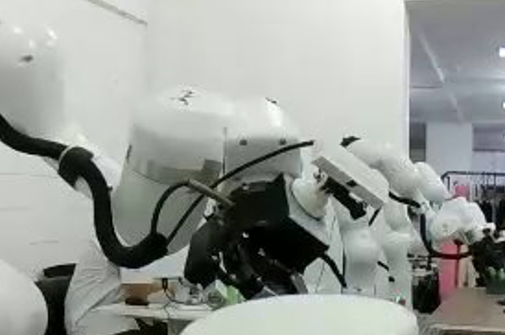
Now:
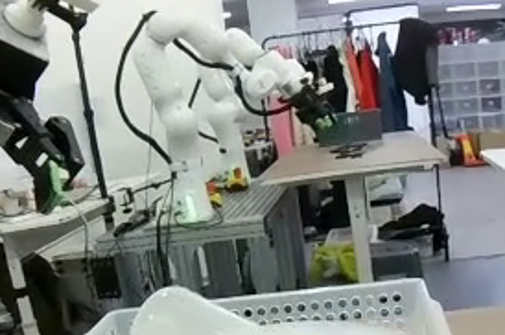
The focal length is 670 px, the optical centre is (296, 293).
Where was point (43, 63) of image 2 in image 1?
[323, 246]
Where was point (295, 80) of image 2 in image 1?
[478, 228]
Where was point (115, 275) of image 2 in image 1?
out of view
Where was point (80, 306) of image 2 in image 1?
out of view
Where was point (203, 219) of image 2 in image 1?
out of view
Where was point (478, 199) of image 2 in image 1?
out of view
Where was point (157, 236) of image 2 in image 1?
out of view
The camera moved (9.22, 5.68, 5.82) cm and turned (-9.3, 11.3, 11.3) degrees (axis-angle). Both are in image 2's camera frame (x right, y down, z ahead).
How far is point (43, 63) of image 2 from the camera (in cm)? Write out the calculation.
Same point in image 1: (323, 246)
Lens distortion: too large to triangulate
Estimated depth ≈ 46.9 cm
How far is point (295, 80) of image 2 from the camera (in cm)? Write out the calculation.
Same point in image 1: (478, 228)
Lens distortion: too large to triangulate
Estimated depth ≈ 227.8 cm
